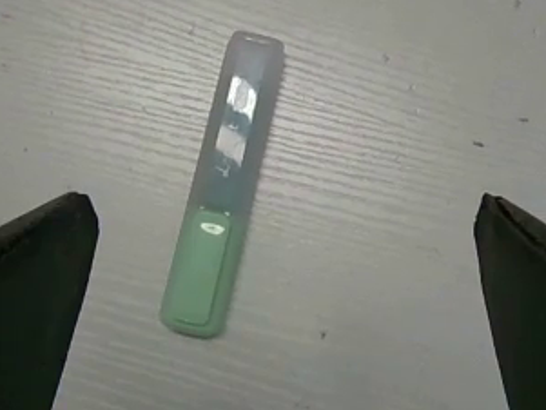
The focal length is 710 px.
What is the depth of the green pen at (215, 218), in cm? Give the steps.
Real size ≈ 12.0 cm
Opposite edges: (188, 335), (258, 36)
Apparent size = sqrt((258 - 188)^2 + (335 - 36)^2) = 307 px
Distance from the camera = focal length * real size / apparent size = 710 * 12.0 / 307 = 27.8 cm
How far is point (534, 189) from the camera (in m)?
0.29
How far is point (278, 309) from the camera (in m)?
0.28
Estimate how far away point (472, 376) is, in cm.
27.4
